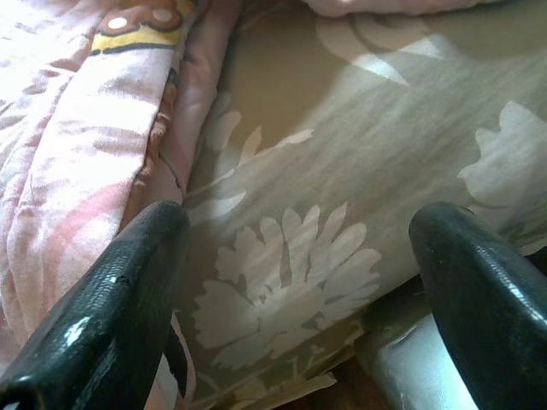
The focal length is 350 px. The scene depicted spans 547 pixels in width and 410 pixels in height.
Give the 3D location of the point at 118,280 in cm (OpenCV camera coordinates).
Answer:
(-2.8, 1.3, 6.2)

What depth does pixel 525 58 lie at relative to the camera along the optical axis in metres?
0.169

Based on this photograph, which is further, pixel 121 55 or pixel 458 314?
pixel 121 55

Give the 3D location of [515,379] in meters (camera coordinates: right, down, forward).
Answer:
(0.043, 0.031, 0.061)

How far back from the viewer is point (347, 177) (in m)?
0.177

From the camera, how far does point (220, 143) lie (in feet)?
0.639

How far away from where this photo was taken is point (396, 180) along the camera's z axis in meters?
0.175

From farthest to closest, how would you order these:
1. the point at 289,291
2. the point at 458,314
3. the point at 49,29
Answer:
the point at 49,29, the point at 289,291, the point at 458,314

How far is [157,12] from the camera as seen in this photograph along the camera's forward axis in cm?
18.8

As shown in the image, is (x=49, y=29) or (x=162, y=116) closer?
(x=162, y=116)

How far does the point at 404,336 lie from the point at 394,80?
13.7 centimetres

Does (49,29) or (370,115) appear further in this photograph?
(49,29)

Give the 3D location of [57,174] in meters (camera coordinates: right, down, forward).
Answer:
(-0.088, -0.013, 0.141)

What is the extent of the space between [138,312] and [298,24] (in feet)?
0.652

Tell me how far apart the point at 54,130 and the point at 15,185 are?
0.030m

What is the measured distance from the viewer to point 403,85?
0.581 feet

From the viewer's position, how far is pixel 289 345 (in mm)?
206

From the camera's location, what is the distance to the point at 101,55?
173mm

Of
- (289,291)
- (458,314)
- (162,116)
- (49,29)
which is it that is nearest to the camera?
(458,314)

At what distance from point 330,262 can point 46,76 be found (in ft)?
0.584

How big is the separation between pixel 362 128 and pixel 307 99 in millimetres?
35

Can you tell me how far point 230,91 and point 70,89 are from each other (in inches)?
3.26

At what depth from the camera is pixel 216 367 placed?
198 mm
